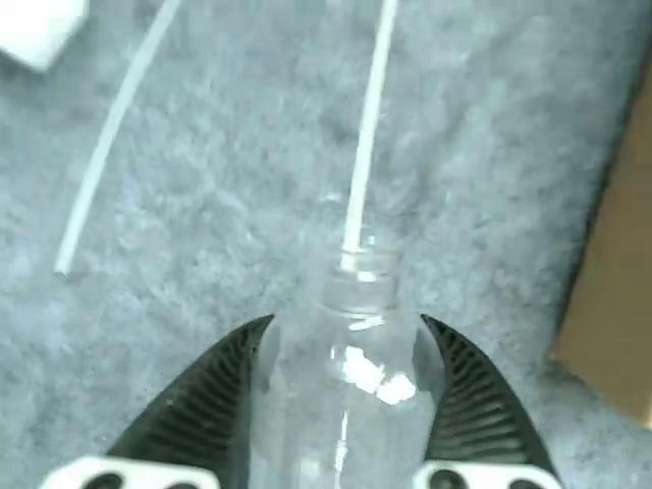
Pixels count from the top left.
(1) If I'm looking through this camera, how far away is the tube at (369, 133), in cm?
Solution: 12.8 cm
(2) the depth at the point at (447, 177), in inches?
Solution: 5.2 in
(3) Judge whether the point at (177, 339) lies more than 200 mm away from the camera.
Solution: No
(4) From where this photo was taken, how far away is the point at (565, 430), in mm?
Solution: 154 mm
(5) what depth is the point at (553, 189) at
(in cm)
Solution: 13.5 cm
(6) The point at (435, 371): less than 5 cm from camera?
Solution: No
